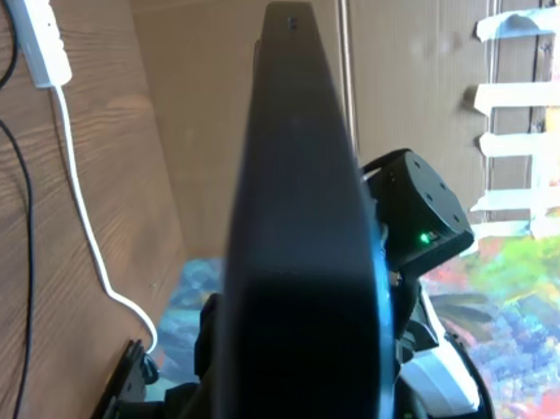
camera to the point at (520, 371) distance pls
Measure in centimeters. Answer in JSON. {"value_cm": 114.4}
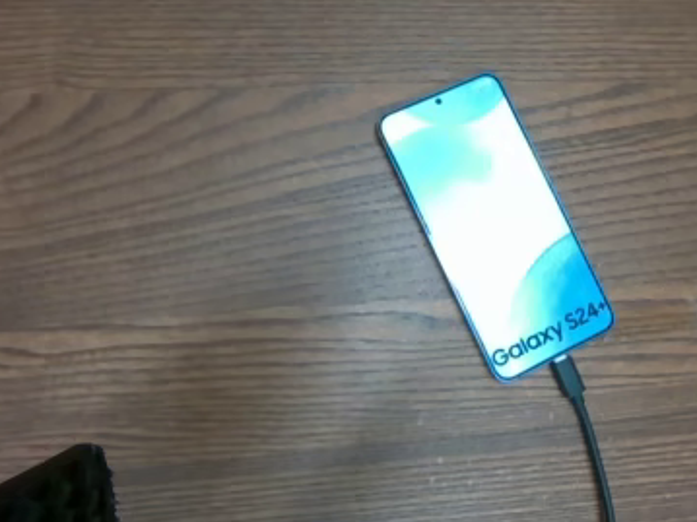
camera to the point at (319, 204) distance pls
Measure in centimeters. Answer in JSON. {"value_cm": 34.2}
